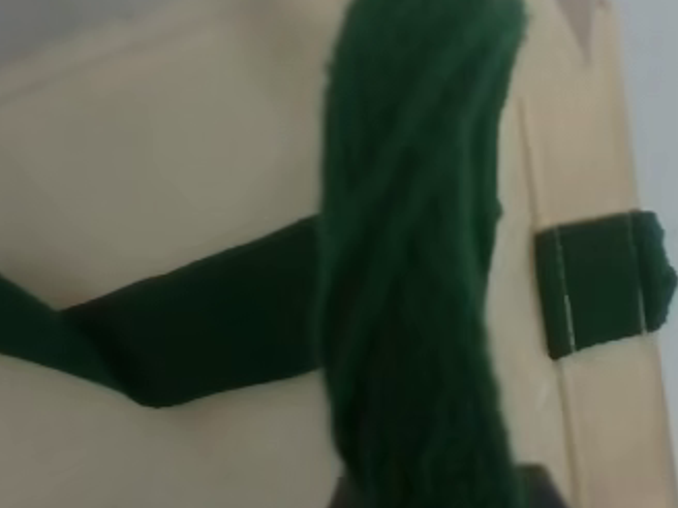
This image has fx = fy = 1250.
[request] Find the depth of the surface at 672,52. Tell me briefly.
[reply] Close to 452 mm.
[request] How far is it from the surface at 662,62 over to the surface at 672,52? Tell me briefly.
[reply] ~6 mm
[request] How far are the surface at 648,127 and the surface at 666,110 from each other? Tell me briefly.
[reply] About 10 mm apart.
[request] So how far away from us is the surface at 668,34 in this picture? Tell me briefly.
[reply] Approximately 453 mm.
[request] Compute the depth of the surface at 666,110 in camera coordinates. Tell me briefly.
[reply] The camera is 448 mm from the surface at 666,110.
